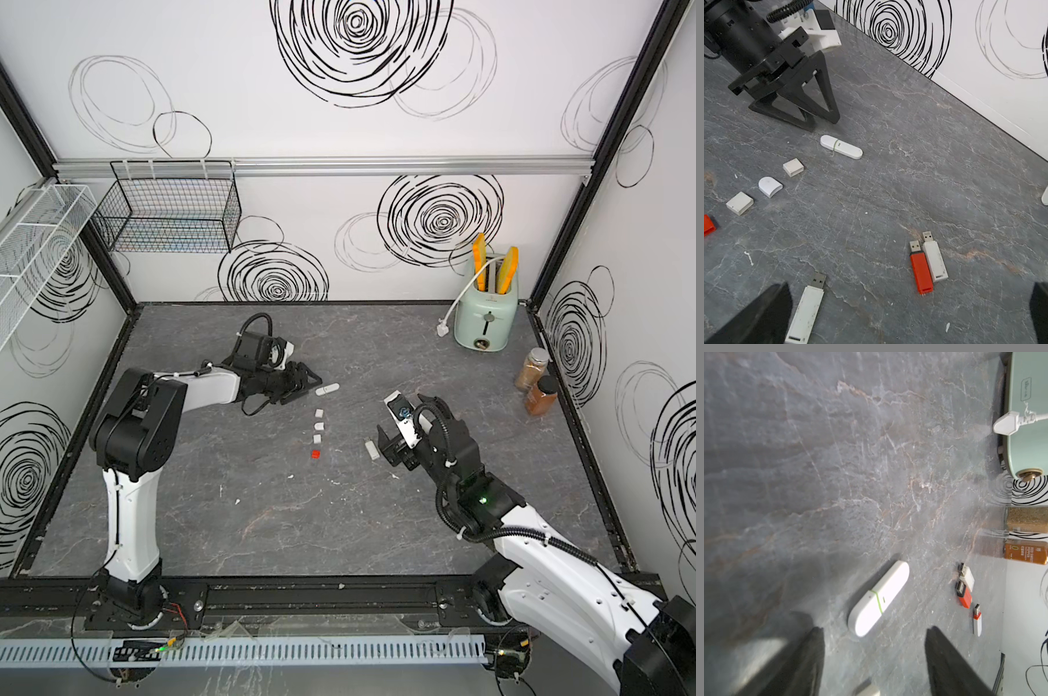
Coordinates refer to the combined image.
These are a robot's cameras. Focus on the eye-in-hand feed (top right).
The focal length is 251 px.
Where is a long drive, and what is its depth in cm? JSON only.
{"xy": [806, 310], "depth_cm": 22.1}
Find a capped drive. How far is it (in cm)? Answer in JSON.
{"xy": [841, 146], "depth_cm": 35.0}
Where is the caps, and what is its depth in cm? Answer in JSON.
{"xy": [770, 187], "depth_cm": 27.9}
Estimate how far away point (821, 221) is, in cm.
28.3
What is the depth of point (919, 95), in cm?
51.2
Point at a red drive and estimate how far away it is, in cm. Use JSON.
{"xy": [921, 273], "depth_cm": 27.7}
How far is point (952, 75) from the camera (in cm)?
58.8
